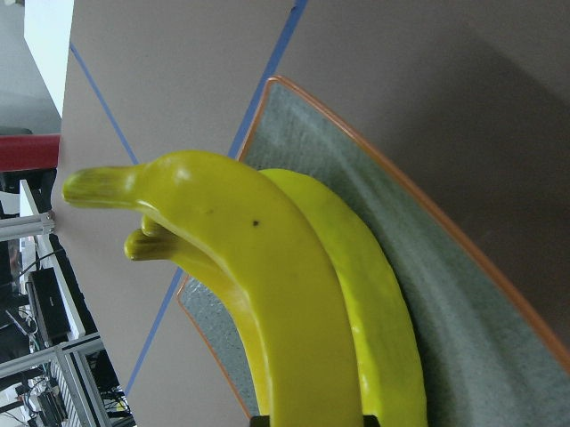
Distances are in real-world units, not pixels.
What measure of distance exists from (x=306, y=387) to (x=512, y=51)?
163 millimetres

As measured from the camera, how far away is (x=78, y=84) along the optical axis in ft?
1.941

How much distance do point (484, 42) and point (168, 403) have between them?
22.08 inches

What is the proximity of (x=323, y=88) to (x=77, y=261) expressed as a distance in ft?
2.221

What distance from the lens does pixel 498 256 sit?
197mm

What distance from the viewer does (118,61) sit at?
1.562ft

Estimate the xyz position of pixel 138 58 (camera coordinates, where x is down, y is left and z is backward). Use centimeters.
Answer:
(-16.7, 15.5, -43.8)

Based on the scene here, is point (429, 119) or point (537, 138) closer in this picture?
point (537, 138)

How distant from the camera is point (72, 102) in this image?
627 mm

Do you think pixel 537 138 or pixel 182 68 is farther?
pixel 182 68

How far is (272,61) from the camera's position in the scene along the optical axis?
0.949 ft

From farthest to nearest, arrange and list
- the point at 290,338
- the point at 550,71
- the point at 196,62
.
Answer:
the point at 196,62, the point at 550,71, the point at 290,338

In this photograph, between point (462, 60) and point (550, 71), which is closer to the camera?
point (550, 71)

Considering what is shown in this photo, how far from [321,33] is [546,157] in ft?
0.479

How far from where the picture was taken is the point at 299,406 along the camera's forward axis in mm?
115

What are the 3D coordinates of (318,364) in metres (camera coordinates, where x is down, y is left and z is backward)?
(0.043, -0.009, -0.118)

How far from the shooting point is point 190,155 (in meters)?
0.154

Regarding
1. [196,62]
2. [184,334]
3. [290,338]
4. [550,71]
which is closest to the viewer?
[290,338]

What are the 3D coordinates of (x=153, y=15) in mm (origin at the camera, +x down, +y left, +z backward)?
(-193, 127, -398)

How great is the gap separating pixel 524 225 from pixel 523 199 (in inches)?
0.46

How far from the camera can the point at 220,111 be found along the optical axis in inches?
13.65

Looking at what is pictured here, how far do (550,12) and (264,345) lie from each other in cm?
17.0

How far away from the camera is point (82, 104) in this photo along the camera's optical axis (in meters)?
0.595
